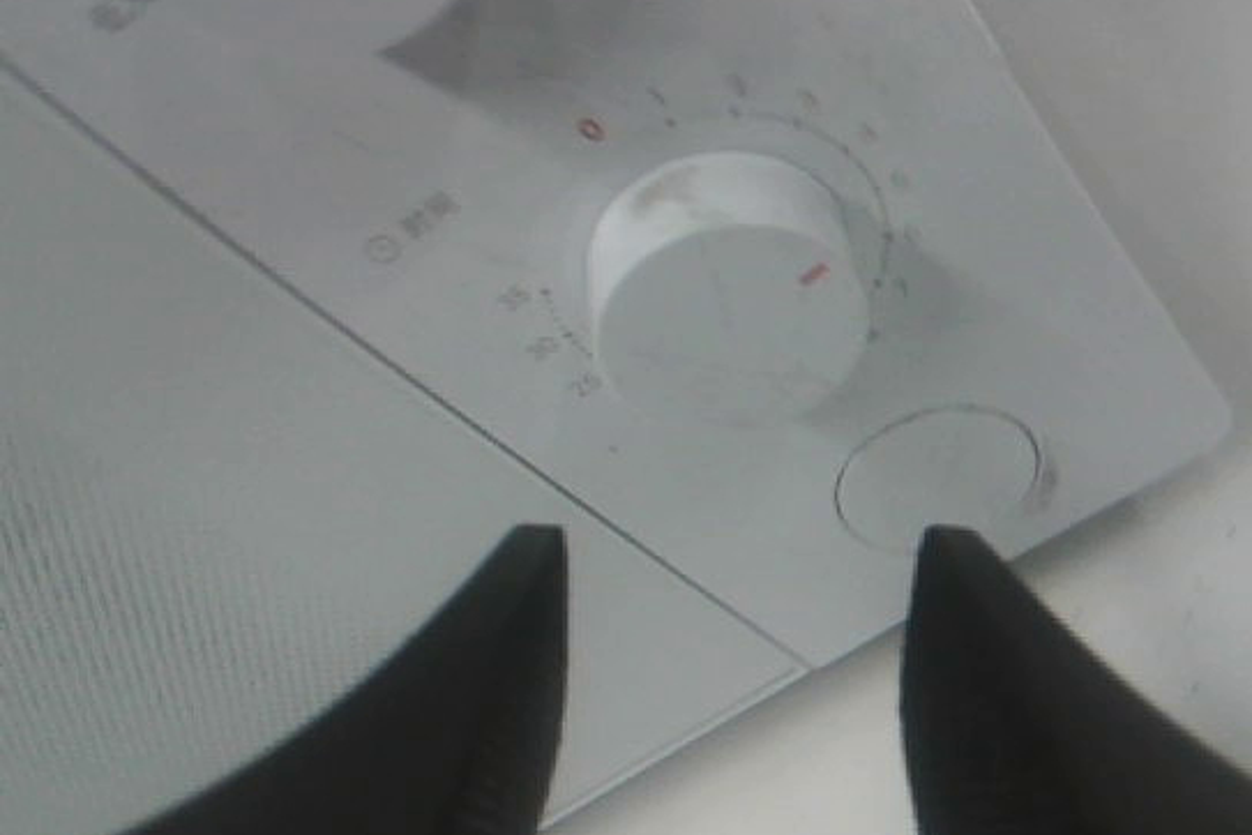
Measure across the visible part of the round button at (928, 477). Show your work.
Real size ~ 3.5 cm
Opposite edges: (834, 497), (1037, 454)
Apparent size = sqrt((1037 - 834)**2 + (497 - 454)**2) = 208 px
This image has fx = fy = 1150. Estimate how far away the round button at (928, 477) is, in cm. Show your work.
Depth = focal length * real size / apparent size = 1150 * 3.5 / 208 = 19.4 cm
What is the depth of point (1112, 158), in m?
0.285
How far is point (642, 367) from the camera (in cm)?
15.0
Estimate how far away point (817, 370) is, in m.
0.154
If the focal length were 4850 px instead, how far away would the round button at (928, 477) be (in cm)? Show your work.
Depth = focal length * real size / apparent size = 4850 * 3.5 / 208 = 81.6 cm
